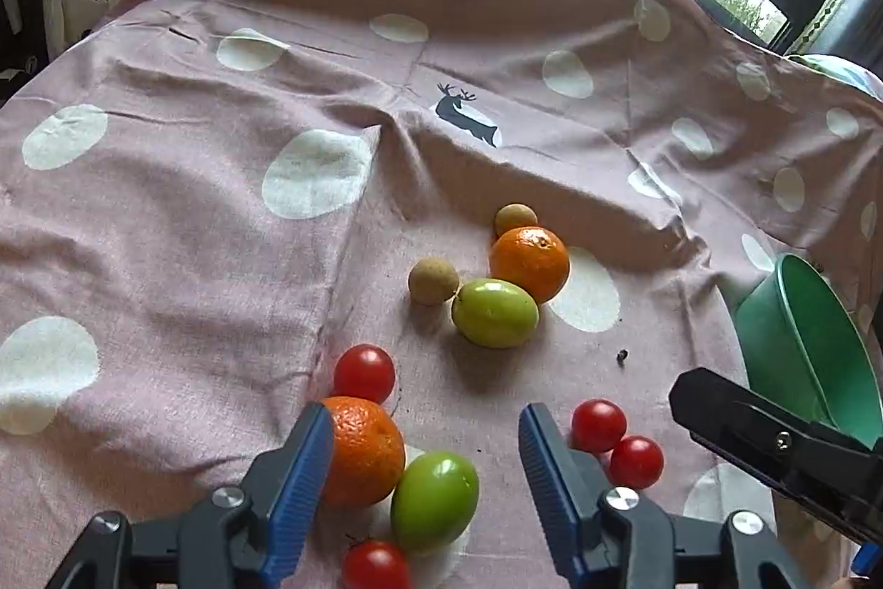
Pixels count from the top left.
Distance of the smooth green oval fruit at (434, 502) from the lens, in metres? 0.148 m
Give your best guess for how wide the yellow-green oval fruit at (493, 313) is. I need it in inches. 1.8 in
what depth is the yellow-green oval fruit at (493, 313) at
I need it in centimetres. 21.0 cm
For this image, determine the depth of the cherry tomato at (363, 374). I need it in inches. 6.9 in
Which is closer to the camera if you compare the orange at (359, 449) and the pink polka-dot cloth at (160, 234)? the orange
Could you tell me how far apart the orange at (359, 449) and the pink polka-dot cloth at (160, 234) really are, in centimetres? 15.9 cm
